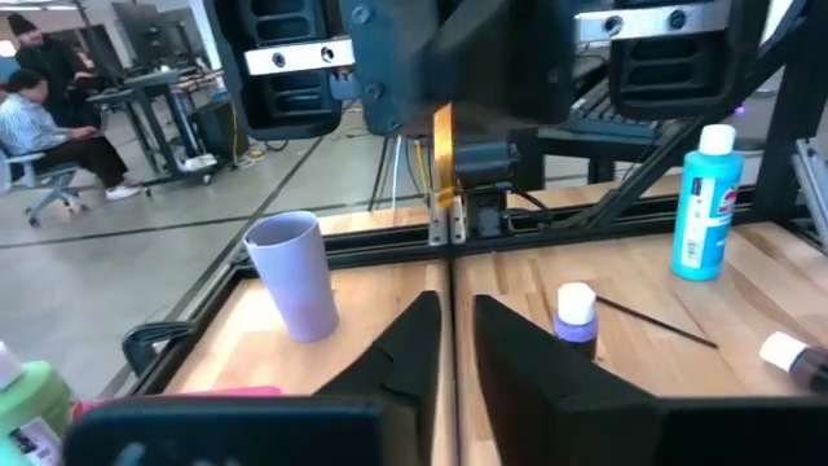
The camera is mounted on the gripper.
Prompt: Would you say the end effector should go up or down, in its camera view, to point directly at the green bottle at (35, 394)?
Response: Down, in the camera frame.

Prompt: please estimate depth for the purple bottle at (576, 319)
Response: 0.317 meters, roughly.

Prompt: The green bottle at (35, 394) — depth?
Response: Approximately 0.260 meters.

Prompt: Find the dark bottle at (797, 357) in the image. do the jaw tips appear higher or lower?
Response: In the image, the jaw tips appear higher than the dark bottle at (797, 357).

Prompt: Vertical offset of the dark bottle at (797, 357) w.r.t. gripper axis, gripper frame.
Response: Roughly 0.145 meters down.

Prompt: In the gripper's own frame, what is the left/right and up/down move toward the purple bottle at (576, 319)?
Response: The gripper should go 0.109 meters to the right and 0.111 meters down.

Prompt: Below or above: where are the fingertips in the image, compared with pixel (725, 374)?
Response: In the image, the fingertips are above pixel (725, 374).

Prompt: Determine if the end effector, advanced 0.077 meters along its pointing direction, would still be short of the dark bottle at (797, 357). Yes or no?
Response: Yes

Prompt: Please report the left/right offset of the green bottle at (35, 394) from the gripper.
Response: Estimate: 0.250 meters to the left.

